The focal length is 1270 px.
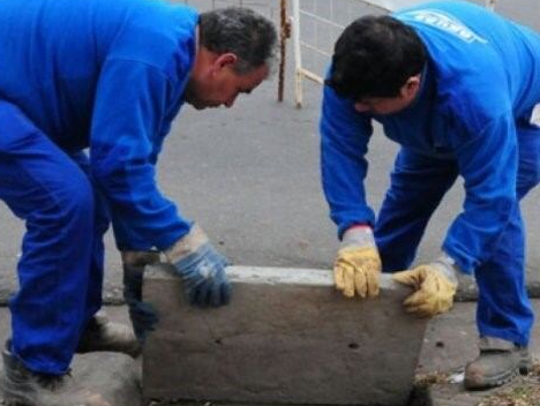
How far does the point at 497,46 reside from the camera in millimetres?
4200

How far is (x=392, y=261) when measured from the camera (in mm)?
5050

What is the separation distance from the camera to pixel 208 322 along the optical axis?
168 inches

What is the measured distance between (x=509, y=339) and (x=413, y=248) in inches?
24.7

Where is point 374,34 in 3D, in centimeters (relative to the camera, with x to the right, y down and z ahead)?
(31, -50, 373)

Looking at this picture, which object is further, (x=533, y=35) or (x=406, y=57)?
(x=533, y=35)

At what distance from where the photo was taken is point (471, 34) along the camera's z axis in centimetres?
412

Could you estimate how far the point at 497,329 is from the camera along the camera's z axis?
460cm

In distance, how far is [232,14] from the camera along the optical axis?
381 centimetres

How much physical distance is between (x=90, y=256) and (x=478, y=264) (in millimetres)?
1274

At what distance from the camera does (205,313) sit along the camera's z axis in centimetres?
424

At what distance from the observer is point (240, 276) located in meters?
4.17

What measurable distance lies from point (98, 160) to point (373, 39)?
884 mm

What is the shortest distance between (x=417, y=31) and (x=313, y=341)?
3.65ft

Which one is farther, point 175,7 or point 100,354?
point 100,354

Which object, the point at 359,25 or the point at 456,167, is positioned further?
the point at 456,167

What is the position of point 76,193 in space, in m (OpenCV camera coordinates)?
(-0.59, -0.03, 3.87)

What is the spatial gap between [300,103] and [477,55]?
12.1 ft

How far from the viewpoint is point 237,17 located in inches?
149

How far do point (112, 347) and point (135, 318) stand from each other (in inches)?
18.0

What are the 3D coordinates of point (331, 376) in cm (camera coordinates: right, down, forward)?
(22, 61, 447)
